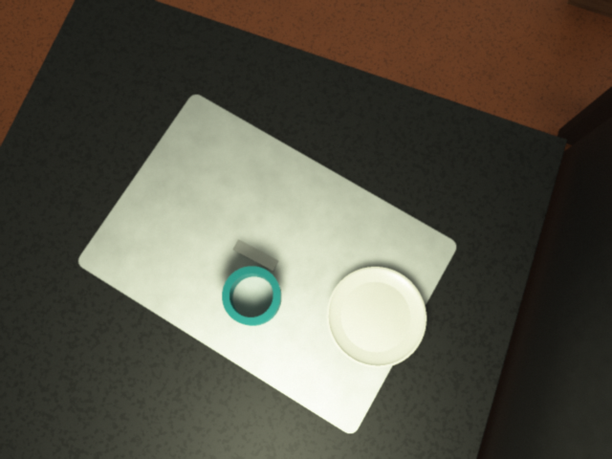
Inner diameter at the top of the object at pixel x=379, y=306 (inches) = 7
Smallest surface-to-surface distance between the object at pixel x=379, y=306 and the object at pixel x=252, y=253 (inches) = 4
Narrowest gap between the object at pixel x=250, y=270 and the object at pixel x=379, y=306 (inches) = 3
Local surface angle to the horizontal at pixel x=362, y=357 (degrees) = 22
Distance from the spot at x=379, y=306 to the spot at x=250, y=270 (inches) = 10
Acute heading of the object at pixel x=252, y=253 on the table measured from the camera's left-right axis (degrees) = 28
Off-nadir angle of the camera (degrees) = 12
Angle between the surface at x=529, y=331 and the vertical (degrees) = 0
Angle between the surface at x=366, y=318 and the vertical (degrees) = 90
